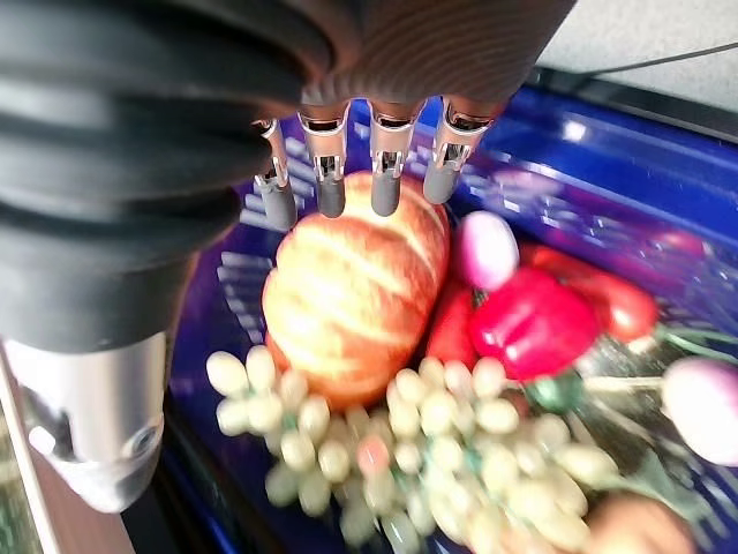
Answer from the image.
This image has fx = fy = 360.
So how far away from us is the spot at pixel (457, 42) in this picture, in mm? 68 mm.
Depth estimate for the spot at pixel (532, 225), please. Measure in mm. 288 mm.
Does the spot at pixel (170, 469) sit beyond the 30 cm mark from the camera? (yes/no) No.
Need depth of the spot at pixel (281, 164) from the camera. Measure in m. 0.144 m.
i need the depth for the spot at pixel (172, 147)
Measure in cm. 4.7 cm.
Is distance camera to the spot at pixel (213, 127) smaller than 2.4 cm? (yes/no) No.
